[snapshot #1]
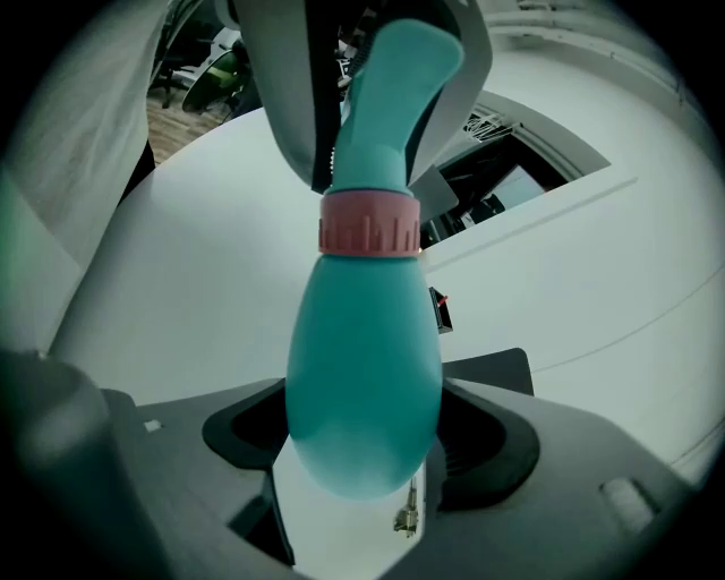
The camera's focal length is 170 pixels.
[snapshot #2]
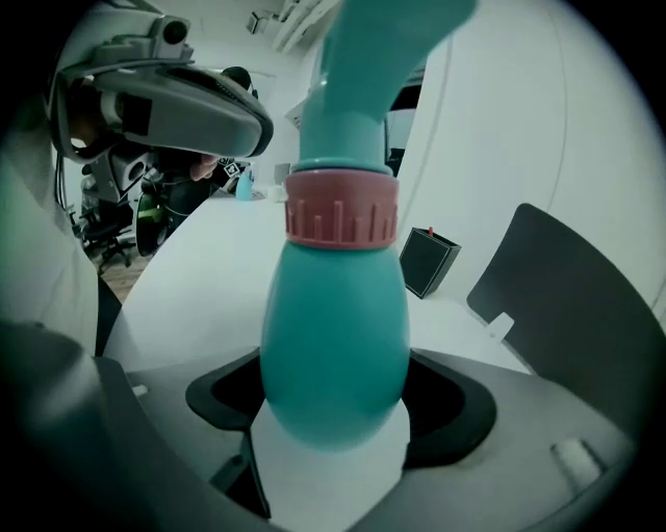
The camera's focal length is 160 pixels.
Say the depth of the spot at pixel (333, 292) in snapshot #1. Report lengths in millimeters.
64mm
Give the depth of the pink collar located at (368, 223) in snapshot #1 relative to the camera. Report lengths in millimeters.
59mm
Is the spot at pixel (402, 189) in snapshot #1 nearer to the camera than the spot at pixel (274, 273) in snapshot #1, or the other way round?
the spot at pixel (402, 189) in snapshot #1
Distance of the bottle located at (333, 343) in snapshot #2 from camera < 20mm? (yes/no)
no
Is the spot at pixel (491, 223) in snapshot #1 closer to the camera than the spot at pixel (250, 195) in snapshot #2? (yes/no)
yes
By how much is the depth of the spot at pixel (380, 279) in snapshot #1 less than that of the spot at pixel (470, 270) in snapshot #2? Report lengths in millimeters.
385mm
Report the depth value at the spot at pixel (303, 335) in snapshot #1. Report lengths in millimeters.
68mm
